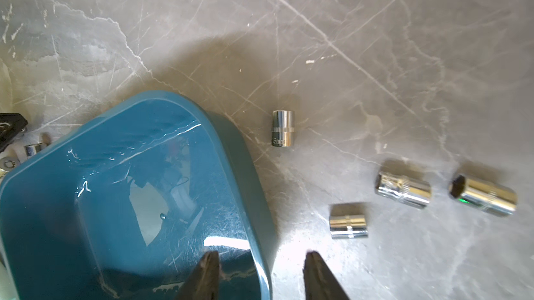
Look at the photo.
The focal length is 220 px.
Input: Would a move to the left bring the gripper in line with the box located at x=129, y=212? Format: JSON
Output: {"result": true}
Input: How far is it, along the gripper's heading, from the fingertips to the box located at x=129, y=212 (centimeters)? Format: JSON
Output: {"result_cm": 11.1}
